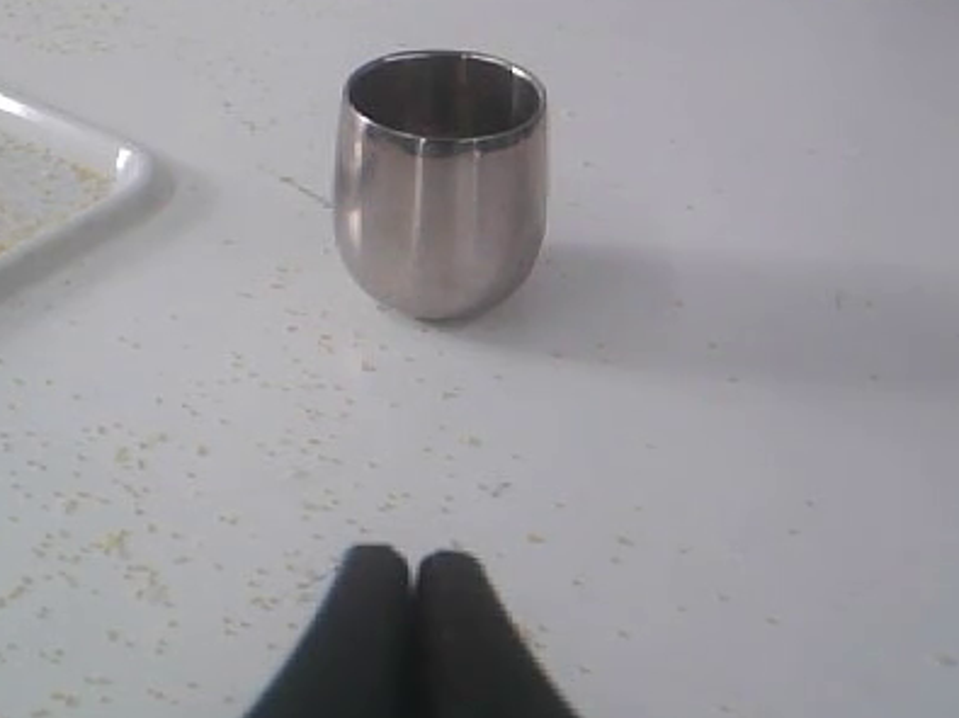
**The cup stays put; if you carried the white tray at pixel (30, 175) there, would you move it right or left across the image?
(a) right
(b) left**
(a) right

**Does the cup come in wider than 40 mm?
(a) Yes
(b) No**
(a) Yes

